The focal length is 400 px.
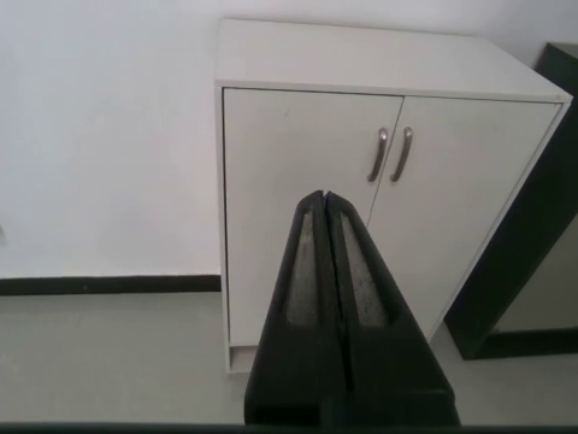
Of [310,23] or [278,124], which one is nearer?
[278,124]

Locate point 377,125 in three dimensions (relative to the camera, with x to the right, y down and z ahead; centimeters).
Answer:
(10.9, -11.2, 48.7)

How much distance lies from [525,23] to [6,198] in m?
1.030

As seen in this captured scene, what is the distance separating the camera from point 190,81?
26.89 inches

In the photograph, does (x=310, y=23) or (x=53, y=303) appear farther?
(x=53, y=303)

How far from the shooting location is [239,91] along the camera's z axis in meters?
0.430

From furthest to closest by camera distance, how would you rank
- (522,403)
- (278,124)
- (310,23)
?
(522,403)
(310,23)
(278,124)

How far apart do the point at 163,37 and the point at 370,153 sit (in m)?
0.388

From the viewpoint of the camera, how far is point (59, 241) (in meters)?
0.889

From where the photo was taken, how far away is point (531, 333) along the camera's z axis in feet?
2.972

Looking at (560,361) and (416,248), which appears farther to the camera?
(560,361)

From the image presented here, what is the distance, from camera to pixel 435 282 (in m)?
0.725

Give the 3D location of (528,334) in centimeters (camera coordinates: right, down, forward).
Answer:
(55.4, 27.2, 90.3)

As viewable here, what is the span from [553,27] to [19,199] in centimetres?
105.7

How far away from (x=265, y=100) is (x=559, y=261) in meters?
0.636

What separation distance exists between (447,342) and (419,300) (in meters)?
0.315

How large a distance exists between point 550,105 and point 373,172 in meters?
0.243

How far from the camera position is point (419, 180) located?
55.6 centimetres

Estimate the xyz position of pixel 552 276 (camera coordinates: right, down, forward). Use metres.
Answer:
(0.511, 0.116, 0.757)

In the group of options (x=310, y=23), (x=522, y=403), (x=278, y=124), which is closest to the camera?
(x=278, y=124)

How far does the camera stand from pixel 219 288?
1.026 meters

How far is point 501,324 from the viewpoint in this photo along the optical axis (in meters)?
0.854

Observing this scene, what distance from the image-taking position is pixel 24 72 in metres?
0.653
